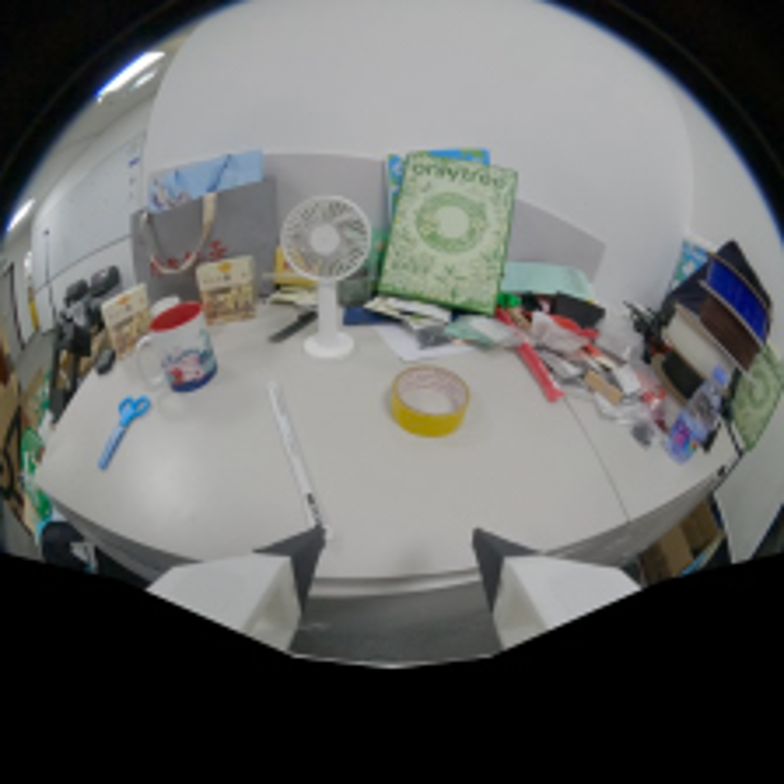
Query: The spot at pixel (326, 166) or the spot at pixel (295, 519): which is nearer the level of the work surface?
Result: The spot at pixel (295, 519)
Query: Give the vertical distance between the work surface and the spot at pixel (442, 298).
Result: About 4.4 centimeters
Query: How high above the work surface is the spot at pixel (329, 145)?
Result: About 31.6 centimeters
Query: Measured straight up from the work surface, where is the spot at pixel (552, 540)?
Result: About 0.0 centimeters
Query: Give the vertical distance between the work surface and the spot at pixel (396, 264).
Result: About 8.5 centimeters
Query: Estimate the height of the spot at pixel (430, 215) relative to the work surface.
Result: About 17.5 centimeters
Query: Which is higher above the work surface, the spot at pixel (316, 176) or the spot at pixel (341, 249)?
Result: The spot at pixel (316, 176)
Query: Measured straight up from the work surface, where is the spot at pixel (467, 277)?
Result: About 8.4 centimeters
